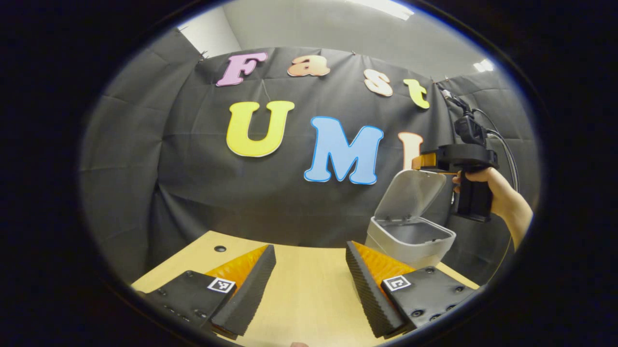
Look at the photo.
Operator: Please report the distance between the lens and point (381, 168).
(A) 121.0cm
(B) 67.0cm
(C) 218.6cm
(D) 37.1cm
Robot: (B) 67.0cm
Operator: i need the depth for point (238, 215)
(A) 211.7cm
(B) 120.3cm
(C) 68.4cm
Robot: (C) 68.4cm
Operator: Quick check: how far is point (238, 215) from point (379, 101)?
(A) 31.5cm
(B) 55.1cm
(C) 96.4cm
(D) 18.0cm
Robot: (C) 96.4cm
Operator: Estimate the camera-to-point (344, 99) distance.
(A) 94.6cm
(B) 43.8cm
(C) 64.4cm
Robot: (C) 64.4cm
